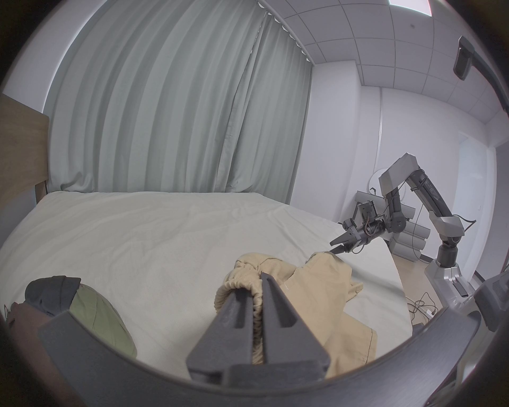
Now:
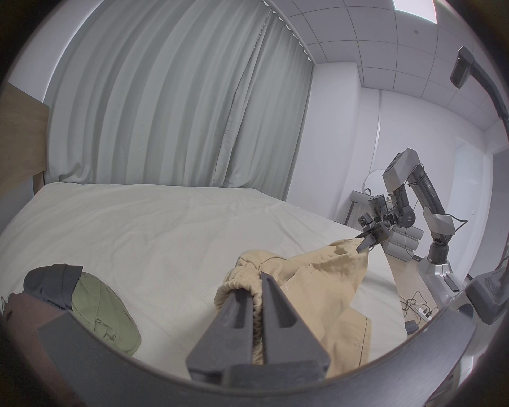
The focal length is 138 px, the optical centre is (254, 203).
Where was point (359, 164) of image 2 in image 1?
[362, 164]
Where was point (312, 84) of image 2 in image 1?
[311, 85]
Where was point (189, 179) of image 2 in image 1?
[191, 185]
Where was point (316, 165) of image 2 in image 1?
[319, 167]
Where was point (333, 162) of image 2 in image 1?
[336, 163]
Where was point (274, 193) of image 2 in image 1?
[278, 197]
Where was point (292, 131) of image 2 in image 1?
[293, 133]
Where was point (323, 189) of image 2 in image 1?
[327, 191]
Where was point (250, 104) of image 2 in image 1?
[250, 108]
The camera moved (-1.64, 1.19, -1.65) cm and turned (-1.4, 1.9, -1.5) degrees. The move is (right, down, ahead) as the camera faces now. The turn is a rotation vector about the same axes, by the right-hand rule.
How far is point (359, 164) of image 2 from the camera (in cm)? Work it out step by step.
Same point in image 1: (362, 164)
Lens distortion: too large to triangulate
Depth ≈ 208.6 cm
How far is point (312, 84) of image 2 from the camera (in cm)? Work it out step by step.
Same point in image 1: (311, 85)
Lens distortion: too large to triangulate
Depth ≈ 184.0 cm
